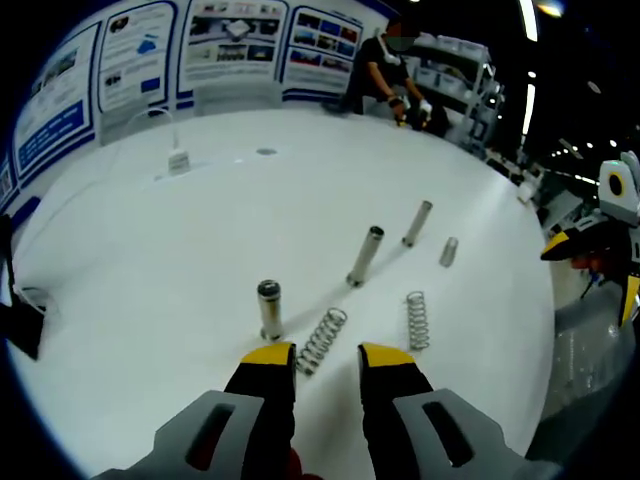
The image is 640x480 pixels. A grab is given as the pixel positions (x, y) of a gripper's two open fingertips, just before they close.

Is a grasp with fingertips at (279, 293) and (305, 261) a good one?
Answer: No

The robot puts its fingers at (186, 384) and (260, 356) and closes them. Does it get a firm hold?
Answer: No

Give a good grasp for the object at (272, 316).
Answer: [[251, 336], [285, 298]]

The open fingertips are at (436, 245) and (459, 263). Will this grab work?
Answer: Yes

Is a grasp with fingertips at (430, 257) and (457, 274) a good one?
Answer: No

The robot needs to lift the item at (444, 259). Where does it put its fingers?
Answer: [[435, 245], [460, 261]]

